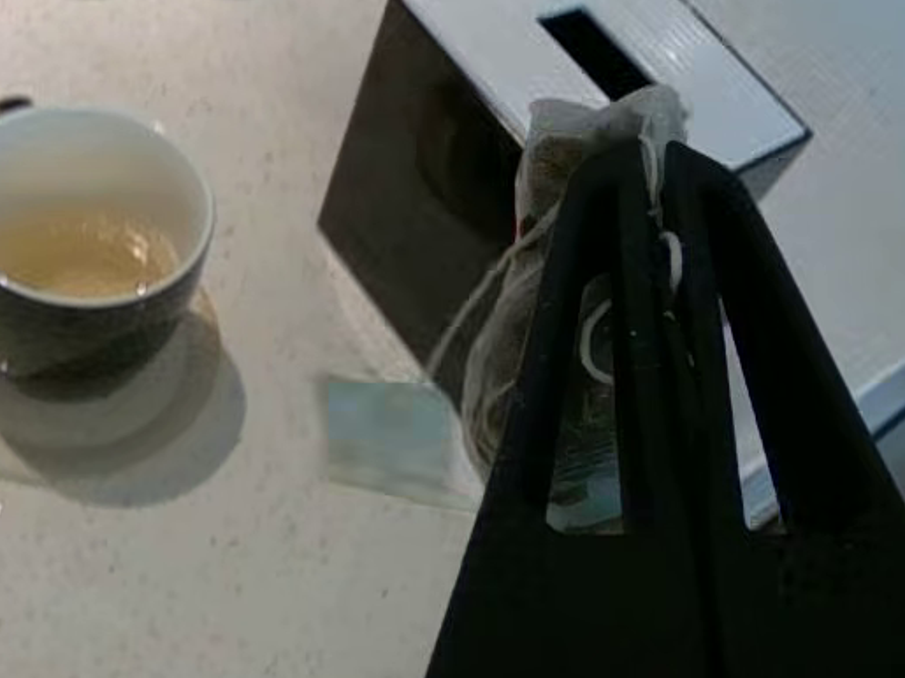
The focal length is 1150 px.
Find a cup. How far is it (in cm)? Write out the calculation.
Position in the image: (57, 155)
Endpoints: (78, 109), (78, 378)
Size in pixels = 378 - 109 = 269 px
Actual size ≈ 10.1 cm
Depth = focal length * actual size / size in pixels = 1150 * 10.1 / 269 = 43.2 cm
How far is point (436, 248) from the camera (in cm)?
48.3
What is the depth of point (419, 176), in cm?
47.2
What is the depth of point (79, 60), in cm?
56.4
